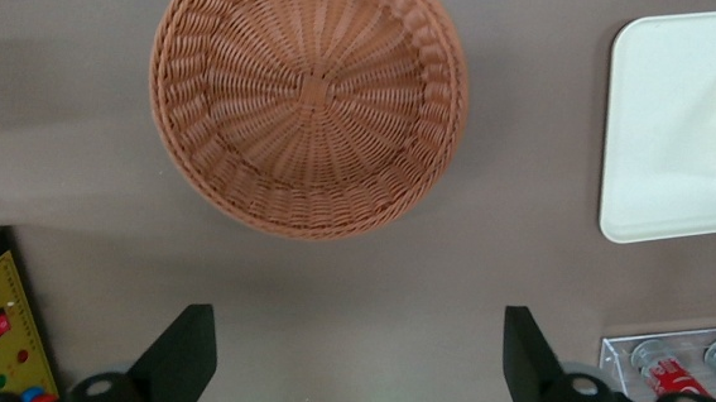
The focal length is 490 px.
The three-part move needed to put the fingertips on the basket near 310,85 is 8cm left, 7cm up and 35cm forward.
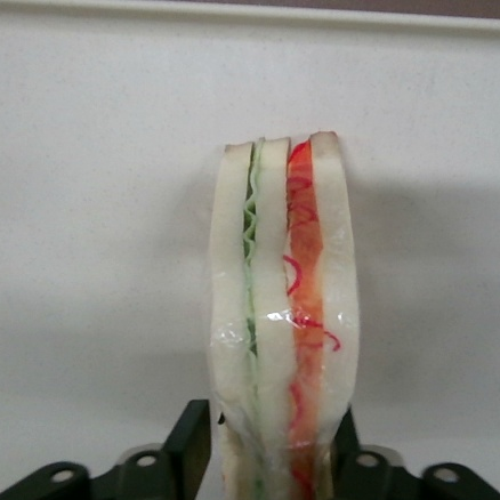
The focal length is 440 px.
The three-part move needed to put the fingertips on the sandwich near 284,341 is 1cm right, 4cm up and 2cm back.
